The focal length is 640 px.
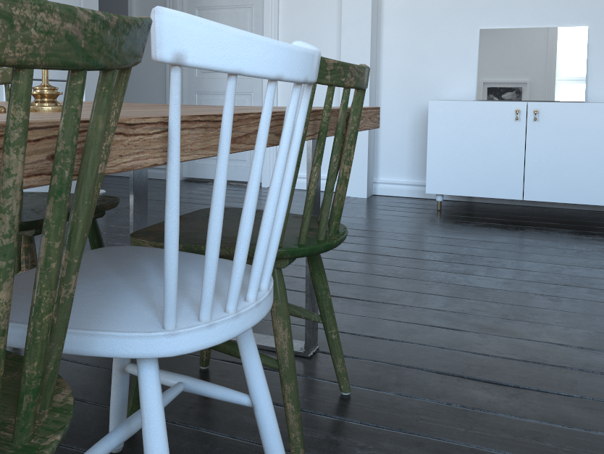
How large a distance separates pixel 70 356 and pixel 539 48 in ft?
12.2

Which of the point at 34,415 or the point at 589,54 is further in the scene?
the point at 589,54

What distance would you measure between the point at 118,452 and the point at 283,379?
0.38 m

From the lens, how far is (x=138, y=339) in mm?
829

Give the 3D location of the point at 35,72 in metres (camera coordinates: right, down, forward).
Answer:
(-1.45, -0.83, 3.34)

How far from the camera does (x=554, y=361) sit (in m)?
1.91

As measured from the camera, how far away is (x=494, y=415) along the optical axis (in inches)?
62.7

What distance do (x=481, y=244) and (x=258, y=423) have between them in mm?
2393

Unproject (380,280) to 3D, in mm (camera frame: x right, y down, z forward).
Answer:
(321, 214, 2671)

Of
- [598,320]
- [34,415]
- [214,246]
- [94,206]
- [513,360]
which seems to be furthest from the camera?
[598,320]

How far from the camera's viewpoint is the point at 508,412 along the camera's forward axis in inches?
63.5

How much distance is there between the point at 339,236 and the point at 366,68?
367 mm

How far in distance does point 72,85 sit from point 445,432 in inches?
49.7

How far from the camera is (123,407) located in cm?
134

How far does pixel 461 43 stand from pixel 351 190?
4.36 ft

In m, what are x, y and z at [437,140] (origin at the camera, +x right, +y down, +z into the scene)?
(0.88, -0.56, 4.15)

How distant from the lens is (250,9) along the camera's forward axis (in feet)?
16.6

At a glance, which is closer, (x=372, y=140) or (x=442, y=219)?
(x=442, y=219)

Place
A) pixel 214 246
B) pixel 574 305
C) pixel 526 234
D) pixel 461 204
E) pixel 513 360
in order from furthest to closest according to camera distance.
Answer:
1. pixel 461 204
2. pixel 526 234
3. pixel 574 305
4. pixel 513 360
5. pixel 214 246

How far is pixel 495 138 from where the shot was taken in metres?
4.02

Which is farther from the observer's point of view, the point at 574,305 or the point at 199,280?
the point at 574,305

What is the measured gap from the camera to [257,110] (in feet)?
3.77

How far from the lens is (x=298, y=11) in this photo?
4.87 metres
